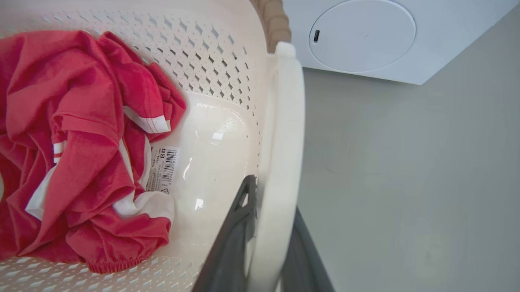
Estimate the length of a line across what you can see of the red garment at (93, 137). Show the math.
True size ≈ 18.3 cm
Opposite edges: (93, 37), (93, 270)
Size in pixels = 270 − 37 = 233 px
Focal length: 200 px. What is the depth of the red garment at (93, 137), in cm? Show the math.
Distance = focal length × true size ÷ size in pixels = 200 × 18.3 ÷ 233 = 15.7 cm
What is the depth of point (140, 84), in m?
0.174
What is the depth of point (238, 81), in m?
0.167
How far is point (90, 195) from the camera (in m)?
0.150
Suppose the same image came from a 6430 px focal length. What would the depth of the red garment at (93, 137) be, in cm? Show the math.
Distance = focal length × true size ÷ size in pixels = 6430 × 18.3 ÷ 233 = 505.0 cm
